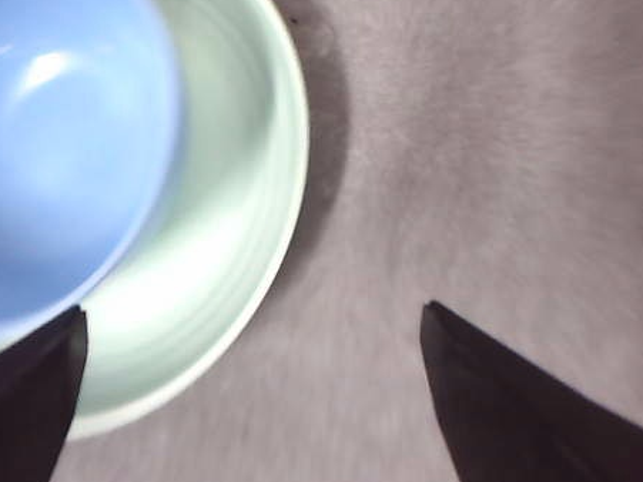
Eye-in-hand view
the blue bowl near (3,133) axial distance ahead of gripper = 17 centimetres
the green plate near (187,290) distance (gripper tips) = 13 centimetres
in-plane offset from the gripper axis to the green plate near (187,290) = left: 3 centimetres, down: 6 centimetres
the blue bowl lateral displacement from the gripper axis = left: 11 centimetres
